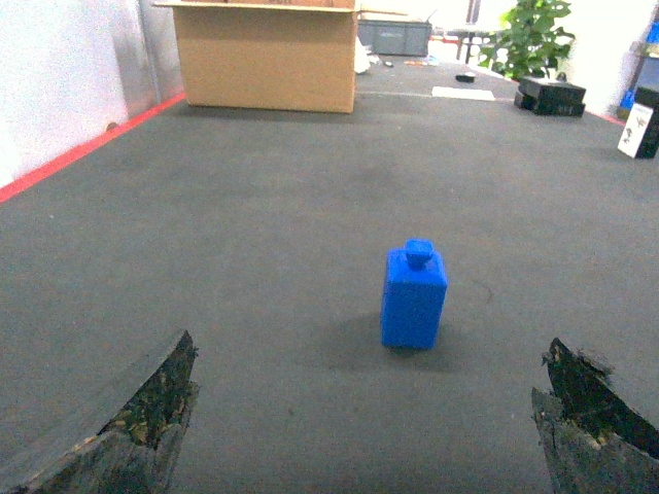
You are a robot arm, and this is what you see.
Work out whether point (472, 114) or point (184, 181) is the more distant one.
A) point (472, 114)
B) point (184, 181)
A)
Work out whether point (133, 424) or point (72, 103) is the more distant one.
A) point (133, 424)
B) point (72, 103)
B)
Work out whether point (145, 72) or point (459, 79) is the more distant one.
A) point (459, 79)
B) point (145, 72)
A)
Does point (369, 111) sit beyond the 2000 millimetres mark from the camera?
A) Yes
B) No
B)
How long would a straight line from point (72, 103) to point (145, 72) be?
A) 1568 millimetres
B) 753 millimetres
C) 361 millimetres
C)
